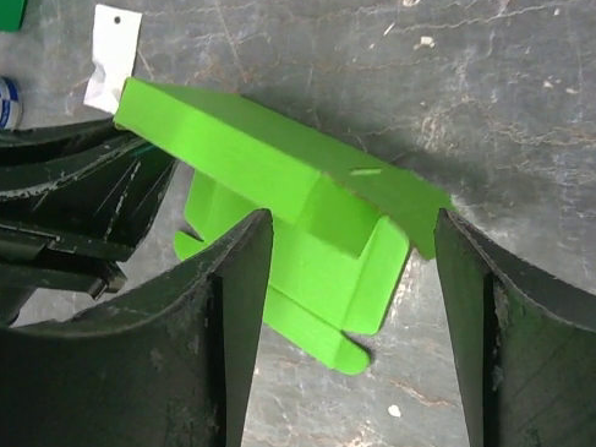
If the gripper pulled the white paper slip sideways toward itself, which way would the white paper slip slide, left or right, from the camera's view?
right

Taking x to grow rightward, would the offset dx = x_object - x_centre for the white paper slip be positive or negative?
negative

